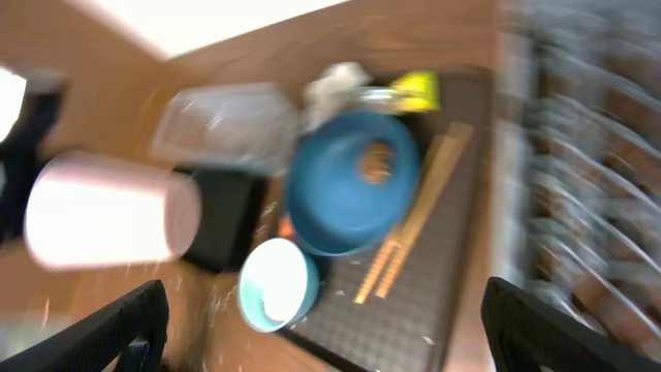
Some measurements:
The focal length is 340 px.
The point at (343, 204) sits 48.7 cm from the camera.
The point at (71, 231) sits 22.0 cm from the camera.
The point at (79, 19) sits 86.7 cm from the camera.
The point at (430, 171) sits 43.0 cm from the camera.
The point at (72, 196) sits 22.3 cm from the camera.
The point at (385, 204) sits 44.8 cm from the camera.
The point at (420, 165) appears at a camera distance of 44.0 cm.
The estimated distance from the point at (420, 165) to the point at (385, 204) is 6.8 cm.
